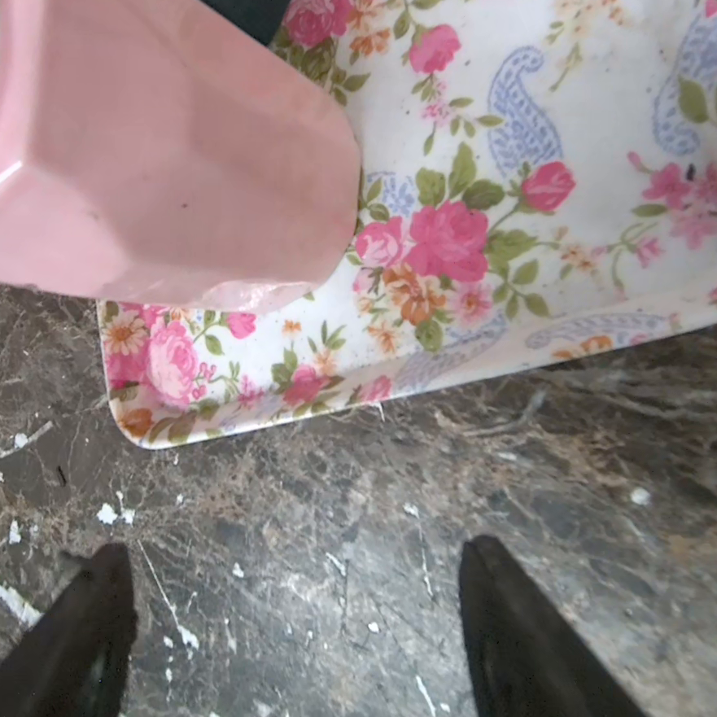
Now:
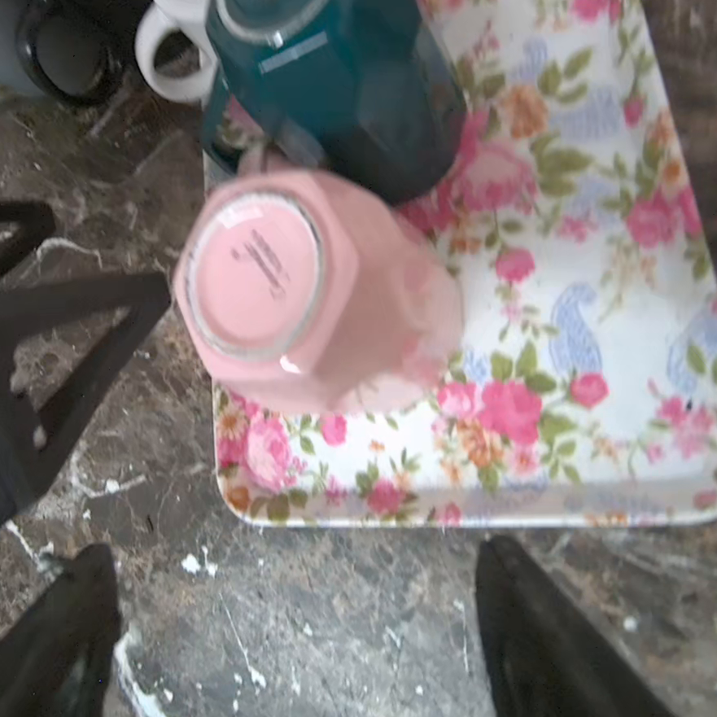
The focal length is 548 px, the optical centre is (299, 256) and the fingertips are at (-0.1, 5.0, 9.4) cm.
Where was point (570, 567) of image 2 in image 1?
[549, 434]
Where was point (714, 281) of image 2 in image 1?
out of view
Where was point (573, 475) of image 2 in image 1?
[538, 308]
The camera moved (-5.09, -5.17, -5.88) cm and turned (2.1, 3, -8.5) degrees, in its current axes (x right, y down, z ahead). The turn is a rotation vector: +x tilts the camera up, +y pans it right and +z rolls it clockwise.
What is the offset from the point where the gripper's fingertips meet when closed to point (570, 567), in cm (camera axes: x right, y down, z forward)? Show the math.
Same point in image 1: (549, 434)
Lens distortion: small, but non-square pixels can throw off triangulation
Depth ~ 20.9 cm
Right of the camera ~ 10.3 cm
Down from the camera ~ 11.1 cm
From the fingertips = (right, down, depth) - fingertips = (10.3, 11.1, 20.9) - (-0.1, 5.0, 9.4) = (10.4, 6.1, 11.5) cm
Would closing now pinch that exact spot? no
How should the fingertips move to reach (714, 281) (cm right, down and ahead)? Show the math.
Same point in image 1: out of view, so can't triangulate
Depth ~ 19.3 cm
Right of the camera = (x - centre x) * depth / focal length = (714 - 299) * 19.3 / 548 = 14.6 cm
Down from the camera = (y - centre y) * depth / focal length = (281 - 256) * 19.3 / 548 = 0.9 cm
From the fingertips = (right, down, depth) - fingertips = (14.6, 0.9, 19.3) - (-0.1, 5.0, 9.4) = (14.7, -4.1, 9.9) cm
Would closing now pinch that exact spot? no
